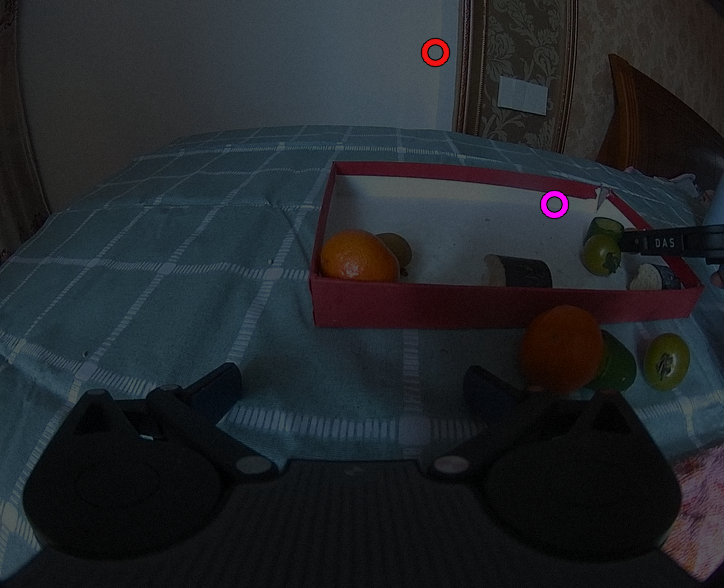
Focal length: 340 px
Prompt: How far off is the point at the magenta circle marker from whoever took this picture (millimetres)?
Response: Maybe 312 mm.

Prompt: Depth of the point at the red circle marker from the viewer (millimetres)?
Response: 708 mm, roughly.

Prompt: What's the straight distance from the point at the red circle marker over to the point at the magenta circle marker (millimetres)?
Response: Estimated: 655 mm.

